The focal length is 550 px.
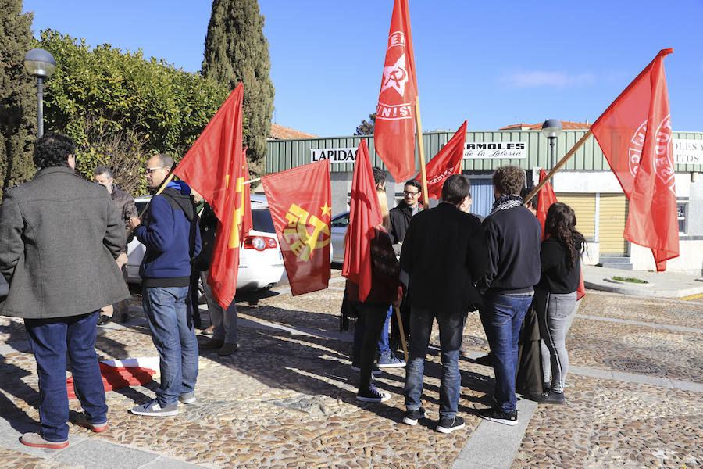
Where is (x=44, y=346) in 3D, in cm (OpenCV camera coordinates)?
(-187, 68, 334)

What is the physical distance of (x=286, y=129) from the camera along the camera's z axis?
42.4 meters

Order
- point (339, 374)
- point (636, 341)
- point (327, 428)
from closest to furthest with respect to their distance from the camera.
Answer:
point (327, 428) < point (339, 374) < point (636, 341)

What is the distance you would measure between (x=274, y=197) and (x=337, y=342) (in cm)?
211

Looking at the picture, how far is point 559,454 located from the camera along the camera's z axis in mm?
3498

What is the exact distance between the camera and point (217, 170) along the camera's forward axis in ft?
14.7

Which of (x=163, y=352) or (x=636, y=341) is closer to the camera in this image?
(x=163, y=352)

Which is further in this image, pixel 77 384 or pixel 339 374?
pixel 339 374

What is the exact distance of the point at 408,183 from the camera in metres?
6.07

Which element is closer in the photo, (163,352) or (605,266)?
(163,352)

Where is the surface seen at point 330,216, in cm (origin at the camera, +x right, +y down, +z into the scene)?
(-21, -17, 529)

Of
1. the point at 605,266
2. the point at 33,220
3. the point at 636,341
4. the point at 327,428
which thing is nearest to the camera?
the point at 33,220

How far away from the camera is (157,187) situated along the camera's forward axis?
167 inches

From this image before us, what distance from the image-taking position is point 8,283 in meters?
3.46

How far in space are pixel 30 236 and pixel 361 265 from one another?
7.44ft

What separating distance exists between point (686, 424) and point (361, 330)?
8.76 ft

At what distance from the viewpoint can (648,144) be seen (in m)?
4.51

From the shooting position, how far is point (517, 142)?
62.8ft

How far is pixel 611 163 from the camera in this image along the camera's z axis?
15.1 ft

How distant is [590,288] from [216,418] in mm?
11349

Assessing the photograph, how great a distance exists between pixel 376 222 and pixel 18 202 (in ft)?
8.25

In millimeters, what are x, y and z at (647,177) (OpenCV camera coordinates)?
(2422, -470, 4477)

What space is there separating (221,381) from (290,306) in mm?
3638
